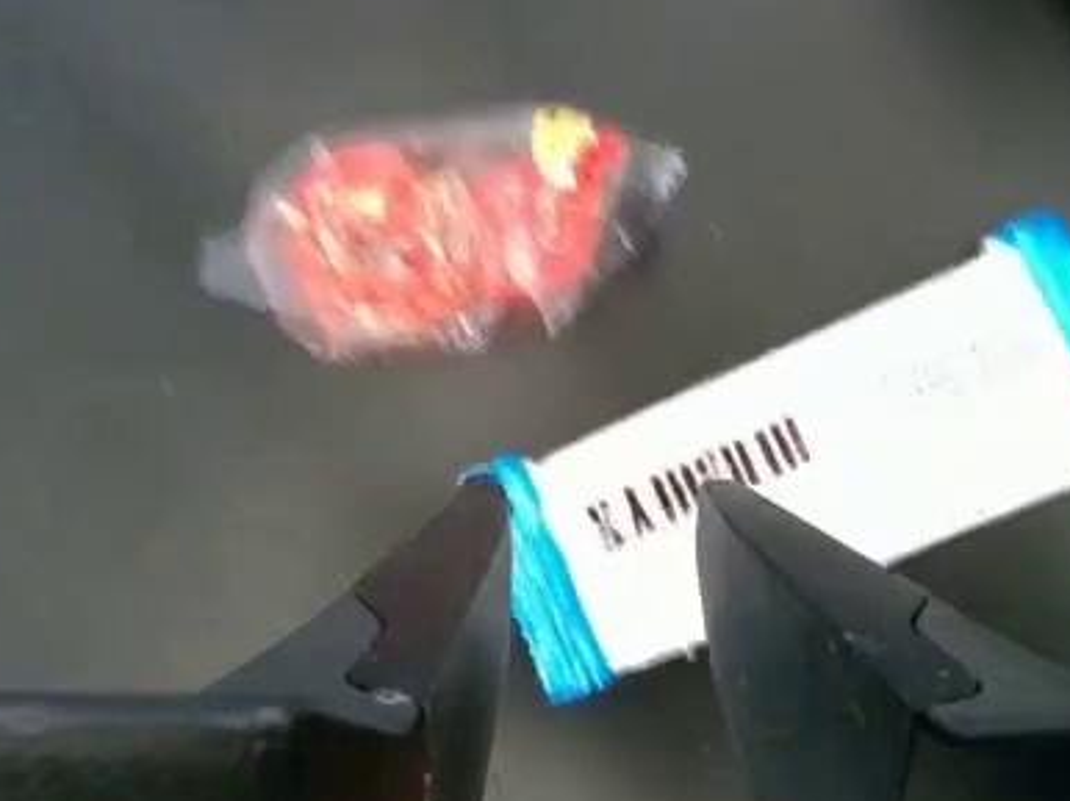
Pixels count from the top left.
What's the red candy wrapper's width?
0.033 metres
Tell me the distance from the viewpoint to the red candy wrapper.
0.125 metres
How much length does the red candy wrapper have?
0.075 metres
